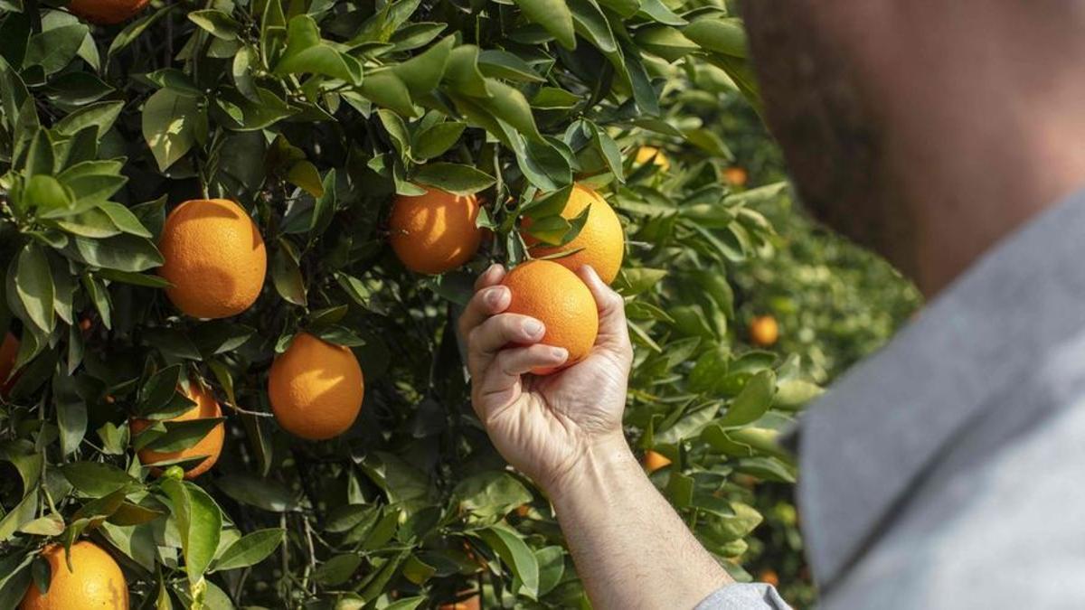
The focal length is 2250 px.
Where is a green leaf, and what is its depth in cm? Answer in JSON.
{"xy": [194, 524], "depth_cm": 160.1}
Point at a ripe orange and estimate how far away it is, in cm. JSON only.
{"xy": [212, 258], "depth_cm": 157.9}
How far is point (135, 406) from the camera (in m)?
1.649
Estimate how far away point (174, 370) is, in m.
1.620
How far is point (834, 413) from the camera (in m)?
1.209
